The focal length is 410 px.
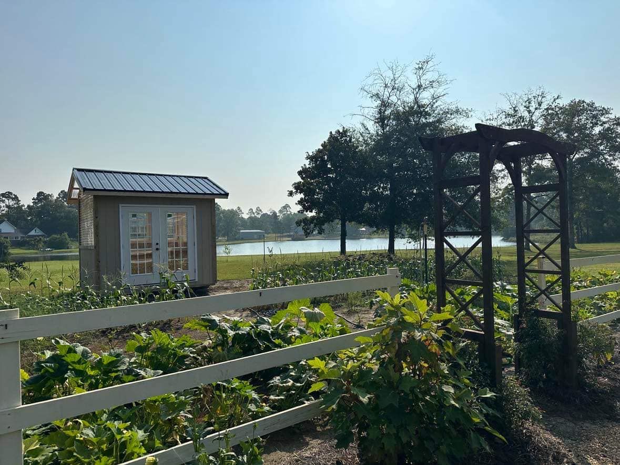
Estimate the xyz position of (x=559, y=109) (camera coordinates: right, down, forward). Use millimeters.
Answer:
(18659, -9172, 30953)

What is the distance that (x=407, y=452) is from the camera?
2441mm

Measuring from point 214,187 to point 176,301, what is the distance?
9.11 metres

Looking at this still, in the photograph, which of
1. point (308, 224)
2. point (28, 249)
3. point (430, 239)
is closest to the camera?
point (430, 239)

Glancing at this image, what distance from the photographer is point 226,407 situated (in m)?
2.94

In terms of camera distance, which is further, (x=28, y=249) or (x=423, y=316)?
(x=28, y=249)

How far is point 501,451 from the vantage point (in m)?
2.80

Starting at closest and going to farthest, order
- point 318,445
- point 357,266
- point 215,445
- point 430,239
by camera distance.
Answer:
point 215,445 → point 318,445 → point 357,266 → point 430,239

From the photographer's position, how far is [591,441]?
10.1ft

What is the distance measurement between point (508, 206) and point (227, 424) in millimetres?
29883

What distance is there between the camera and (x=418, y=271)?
33.2ft

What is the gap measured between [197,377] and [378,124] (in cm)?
2234

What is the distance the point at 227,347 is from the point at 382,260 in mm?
8791

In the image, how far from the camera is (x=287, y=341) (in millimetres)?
3914

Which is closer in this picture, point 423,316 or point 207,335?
point 423,316

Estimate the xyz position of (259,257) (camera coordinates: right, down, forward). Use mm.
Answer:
(-2625, 1299, 21547)

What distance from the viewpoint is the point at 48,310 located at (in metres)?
6.11

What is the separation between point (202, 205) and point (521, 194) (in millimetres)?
8155

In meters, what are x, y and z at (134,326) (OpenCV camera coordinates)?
(-2.75, 1.48, 6.51)

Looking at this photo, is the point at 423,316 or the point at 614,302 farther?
the point at 614,302

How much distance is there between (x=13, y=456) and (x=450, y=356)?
262cm

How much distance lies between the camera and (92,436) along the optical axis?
2229mm

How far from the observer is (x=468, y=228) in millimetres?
24281
